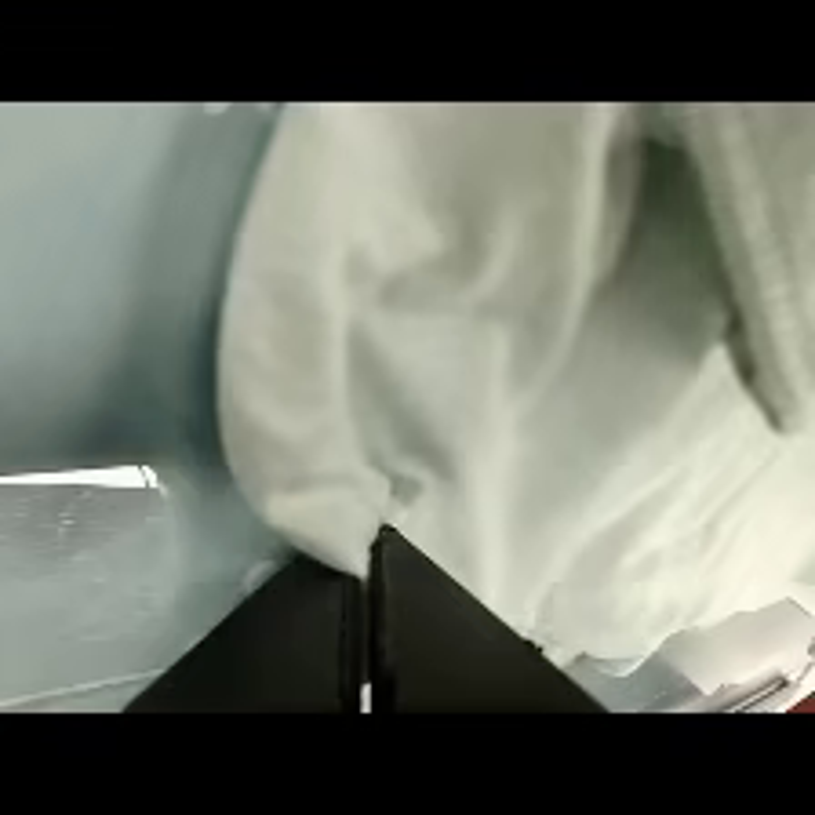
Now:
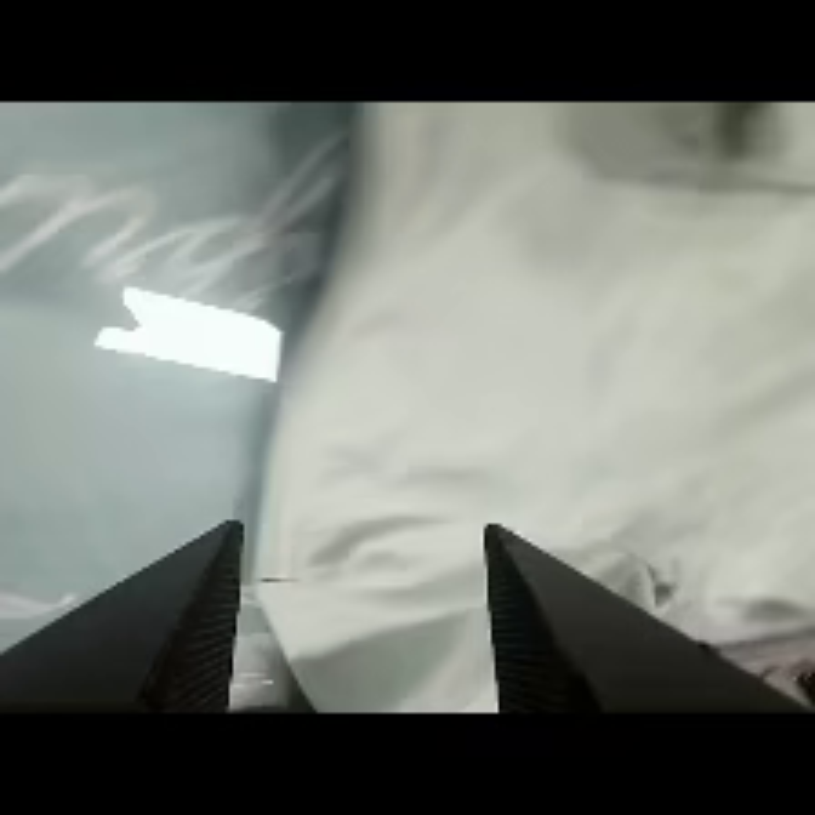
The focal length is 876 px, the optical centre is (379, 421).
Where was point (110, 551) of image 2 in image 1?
out of view
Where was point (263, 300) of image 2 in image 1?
out of view
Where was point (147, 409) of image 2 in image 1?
out of view
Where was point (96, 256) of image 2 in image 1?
out of view
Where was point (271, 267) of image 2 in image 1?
out of view
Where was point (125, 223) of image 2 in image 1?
out of view
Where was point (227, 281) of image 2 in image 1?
out of view
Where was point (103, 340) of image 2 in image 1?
out of view
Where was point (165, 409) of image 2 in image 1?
out of view
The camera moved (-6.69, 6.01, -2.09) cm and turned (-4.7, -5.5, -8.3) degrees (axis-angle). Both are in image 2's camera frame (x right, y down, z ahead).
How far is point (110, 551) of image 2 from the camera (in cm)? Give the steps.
Same point in image 1: out of view, so can't triangulate
Depth by eye ≈ 21.6 cm
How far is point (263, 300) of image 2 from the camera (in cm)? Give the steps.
Same point in image 1: out of view, so can't triangulate
Depth by eye ≈ 18.3 cm
